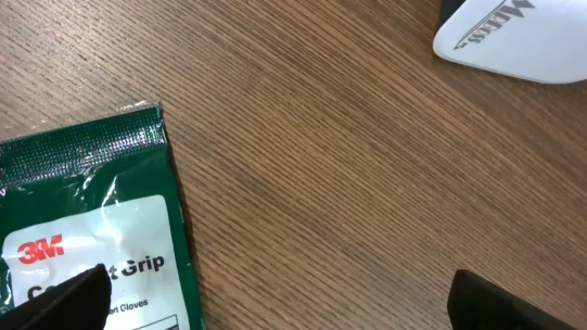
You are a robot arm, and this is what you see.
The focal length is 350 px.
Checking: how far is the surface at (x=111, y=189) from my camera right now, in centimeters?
Roughly 14.0 centimeters from the viewpoint.
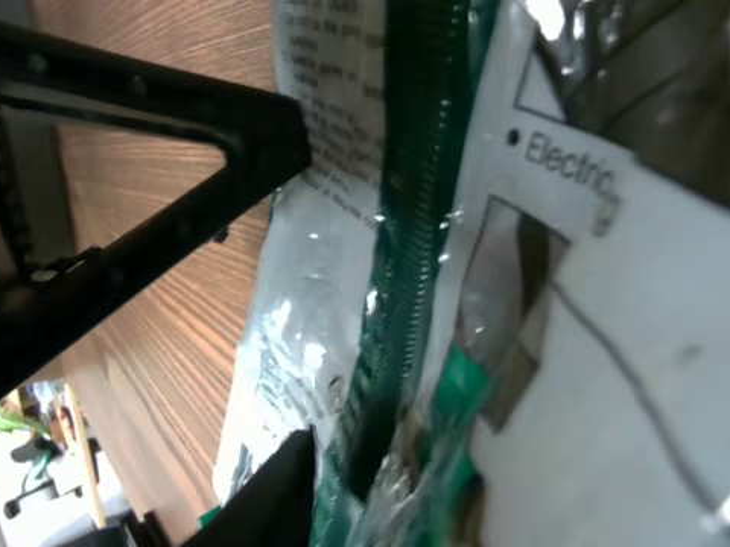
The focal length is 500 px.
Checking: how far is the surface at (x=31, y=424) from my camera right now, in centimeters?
Roughly 183.2 centimeters from the viewpoint.
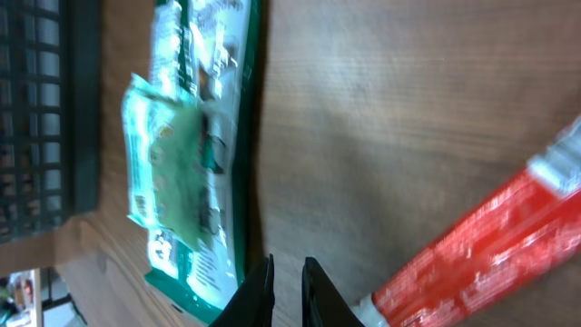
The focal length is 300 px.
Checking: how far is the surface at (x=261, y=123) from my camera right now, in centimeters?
Roughly 19.2 centimeters from the viewpoint.
